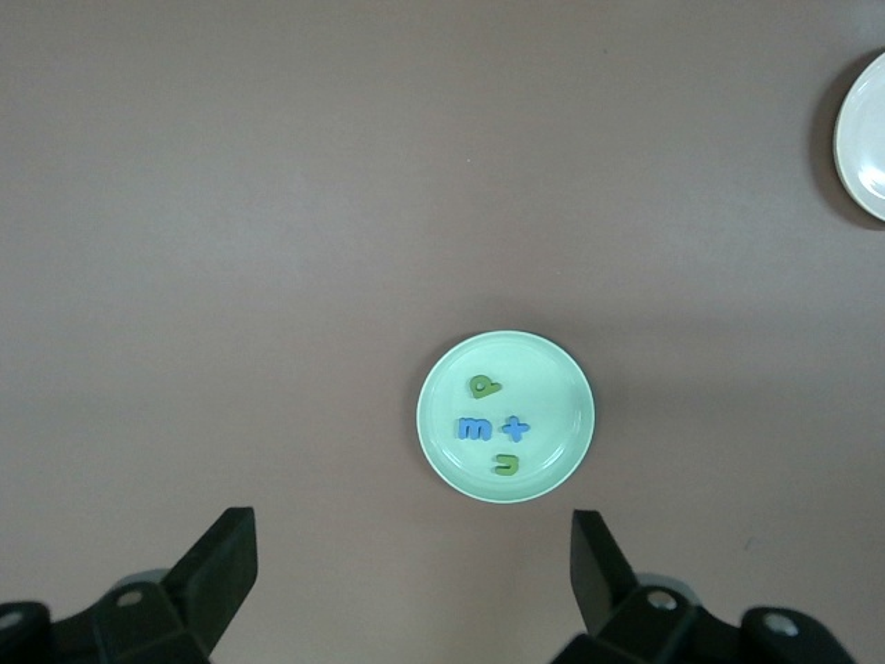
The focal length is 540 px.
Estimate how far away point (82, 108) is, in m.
0.58
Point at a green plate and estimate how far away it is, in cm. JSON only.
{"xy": [505, 401], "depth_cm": 62.3}
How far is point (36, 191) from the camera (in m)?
0.59
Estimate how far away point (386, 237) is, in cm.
60.4
